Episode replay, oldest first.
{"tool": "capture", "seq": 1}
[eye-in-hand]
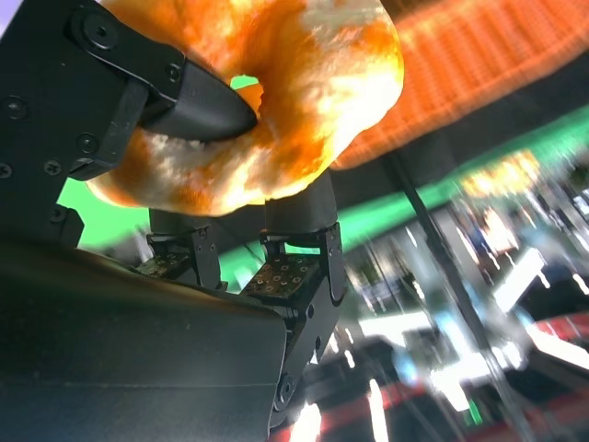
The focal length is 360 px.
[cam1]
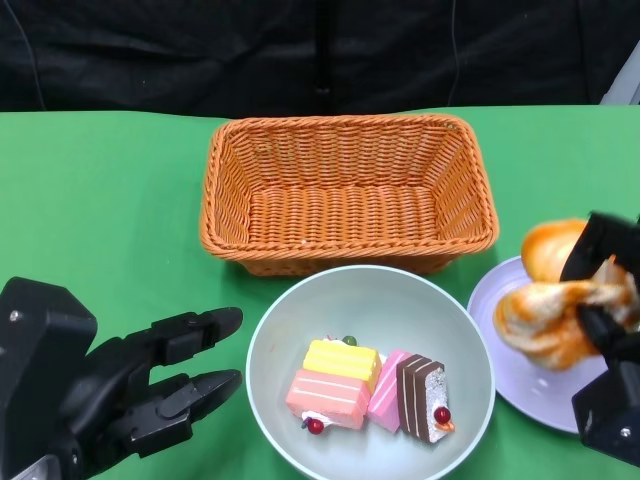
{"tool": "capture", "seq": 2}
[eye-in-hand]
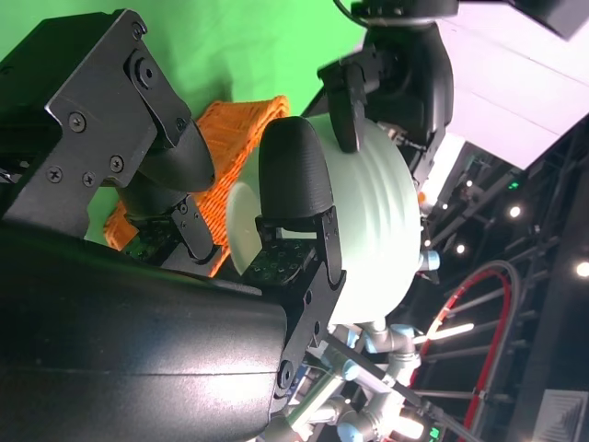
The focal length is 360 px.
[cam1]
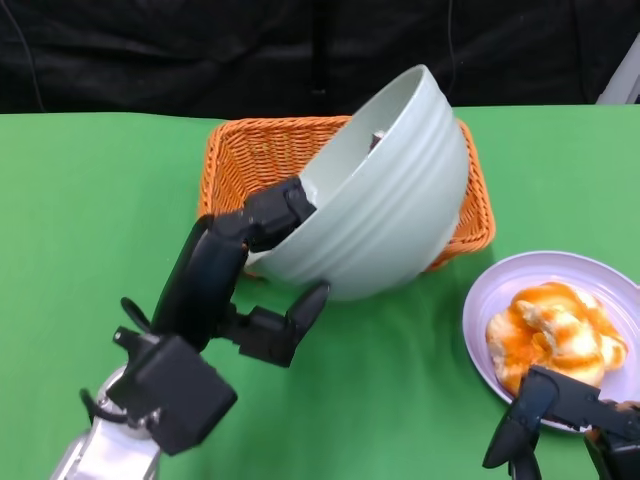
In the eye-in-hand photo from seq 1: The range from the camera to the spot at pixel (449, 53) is 15.5 inches.
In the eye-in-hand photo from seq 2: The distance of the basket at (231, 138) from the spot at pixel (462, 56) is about 95.1 inches.
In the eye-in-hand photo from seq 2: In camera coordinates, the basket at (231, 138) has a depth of 16.1 inches.
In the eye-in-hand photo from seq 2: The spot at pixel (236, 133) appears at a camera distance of 16.2 inches.
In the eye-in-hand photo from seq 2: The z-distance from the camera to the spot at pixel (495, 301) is 165.0 inches.
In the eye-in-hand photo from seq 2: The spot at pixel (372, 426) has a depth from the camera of 62.0 inches.
